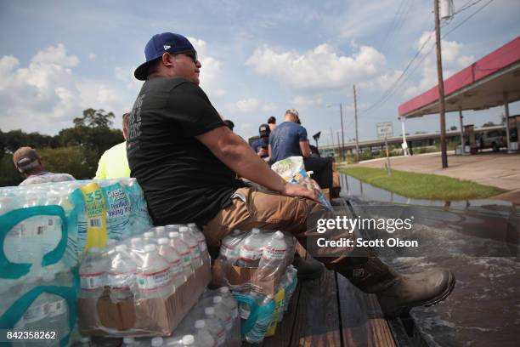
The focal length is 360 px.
the plastic water bottle seen at (121, 274) camera range (centimetres) ... 94.3
the cardboard box seen at (141, 311) measured length (centimetres) ... 36.5
the brown leather work boot seen at (398, 285) length estimate (centimetres) ... 41.2
the plastic water bottle seen at (121, 274)_width (centimetres) ... 7.0
the cardboard box seen at (141, 311) vs the navy baseball cap seen at (161, 48) farther ... navy baseball cap
